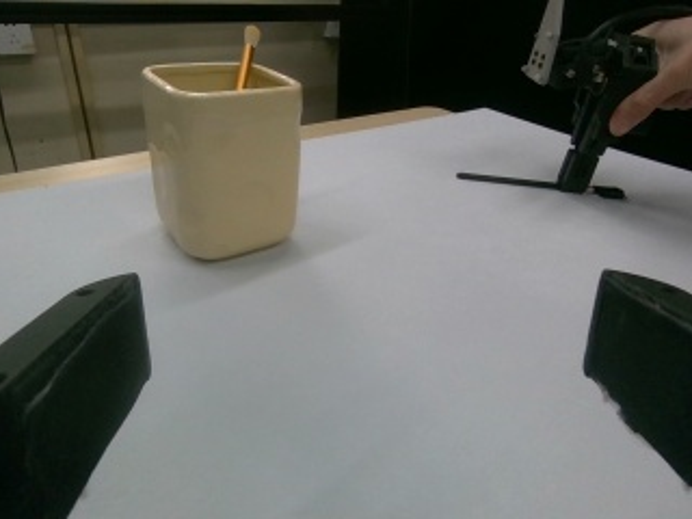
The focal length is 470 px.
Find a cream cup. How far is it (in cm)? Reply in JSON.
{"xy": [221, 156], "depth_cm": 26.8}
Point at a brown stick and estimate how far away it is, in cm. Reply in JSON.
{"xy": [247, 57], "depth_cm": 31.9}
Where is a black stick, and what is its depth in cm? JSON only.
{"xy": [511, 182], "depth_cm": 46.2}
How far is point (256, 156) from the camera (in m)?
0.280
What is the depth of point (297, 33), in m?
1.683
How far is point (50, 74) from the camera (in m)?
1.247
